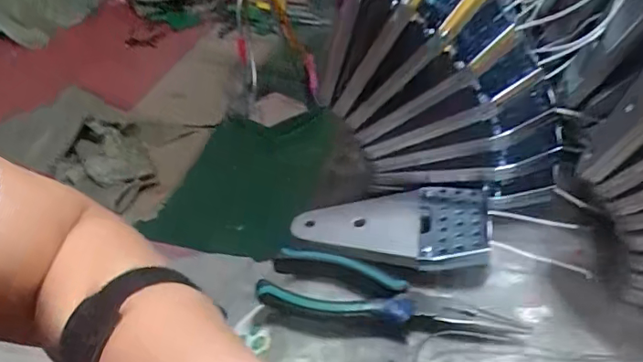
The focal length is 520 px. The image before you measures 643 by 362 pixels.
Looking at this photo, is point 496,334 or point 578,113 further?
point 578,113

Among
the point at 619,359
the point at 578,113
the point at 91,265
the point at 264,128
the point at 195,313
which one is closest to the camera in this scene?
the point at 195,313

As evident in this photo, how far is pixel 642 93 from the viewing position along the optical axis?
280 millimetres

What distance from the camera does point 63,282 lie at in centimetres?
26.5

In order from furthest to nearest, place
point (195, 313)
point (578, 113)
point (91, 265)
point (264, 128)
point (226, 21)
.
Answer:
point (226, 21), point (264, 128), point (578, 113), point (91, 265), point (195, 313)

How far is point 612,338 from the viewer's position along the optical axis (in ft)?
1.011

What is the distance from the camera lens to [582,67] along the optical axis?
350 millimetres

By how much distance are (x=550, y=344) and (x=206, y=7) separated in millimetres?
2631

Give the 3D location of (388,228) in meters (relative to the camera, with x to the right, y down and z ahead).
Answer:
(0.047, 0.033, 0.362)

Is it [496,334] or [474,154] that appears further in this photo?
[474,154]

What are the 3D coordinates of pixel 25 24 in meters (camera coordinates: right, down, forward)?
(-1.407, -0.744, 2.473)

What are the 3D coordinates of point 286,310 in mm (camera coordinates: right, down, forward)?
(-22, 79, 319)

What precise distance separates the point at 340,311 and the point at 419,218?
9.5 cm

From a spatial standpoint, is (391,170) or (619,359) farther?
(391,170)

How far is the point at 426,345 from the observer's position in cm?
30.6

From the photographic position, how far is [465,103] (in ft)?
1.096

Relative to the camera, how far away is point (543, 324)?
318mm

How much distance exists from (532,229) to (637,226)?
0.078 m

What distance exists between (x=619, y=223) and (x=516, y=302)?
0.255 ft

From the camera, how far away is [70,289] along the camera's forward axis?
0.867ft

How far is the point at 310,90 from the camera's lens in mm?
2038

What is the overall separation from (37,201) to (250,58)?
5.719 ft

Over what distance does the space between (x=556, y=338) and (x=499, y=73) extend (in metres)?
0.163
